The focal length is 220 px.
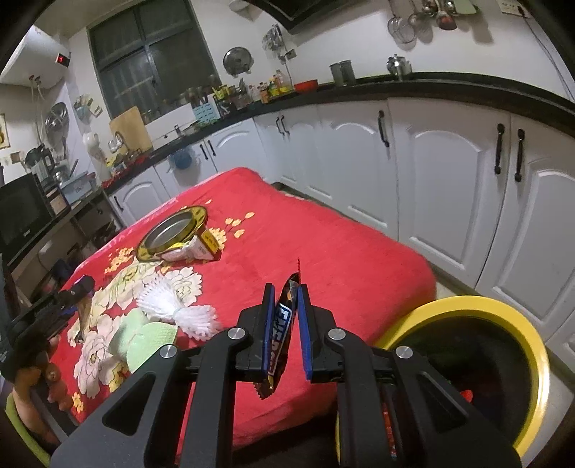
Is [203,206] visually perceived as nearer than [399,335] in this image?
No

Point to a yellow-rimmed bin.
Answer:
[503,313]

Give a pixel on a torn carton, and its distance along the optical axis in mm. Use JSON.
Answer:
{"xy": [194, 250], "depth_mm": 325}

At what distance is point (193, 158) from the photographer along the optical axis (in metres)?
1.437

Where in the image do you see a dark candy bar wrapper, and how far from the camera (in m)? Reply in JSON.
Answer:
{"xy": [282, 331], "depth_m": 0.100}

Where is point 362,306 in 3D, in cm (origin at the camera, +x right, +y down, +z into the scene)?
(7.5, 6.9, 20.2)

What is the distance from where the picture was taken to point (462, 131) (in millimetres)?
373

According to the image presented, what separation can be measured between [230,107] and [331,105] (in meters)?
1.387

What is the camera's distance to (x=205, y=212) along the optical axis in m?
0.465

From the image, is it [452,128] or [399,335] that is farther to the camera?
[452,128]

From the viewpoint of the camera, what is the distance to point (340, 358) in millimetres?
69

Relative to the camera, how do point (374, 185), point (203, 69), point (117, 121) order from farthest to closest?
point (203, 69) → point (117, 121) → point (374, 185)

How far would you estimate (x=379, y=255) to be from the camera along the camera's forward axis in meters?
0.245

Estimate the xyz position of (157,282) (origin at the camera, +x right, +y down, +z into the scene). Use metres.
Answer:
(-0.179, 0.065, 0.266)

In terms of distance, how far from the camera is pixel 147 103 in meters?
1.558

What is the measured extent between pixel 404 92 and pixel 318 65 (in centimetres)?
121.4

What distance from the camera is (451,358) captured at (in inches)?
9.66

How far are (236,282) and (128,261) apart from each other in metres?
0.330

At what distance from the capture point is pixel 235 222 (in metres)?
0.393

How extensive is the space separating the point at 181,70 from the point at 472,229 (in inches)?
97.82
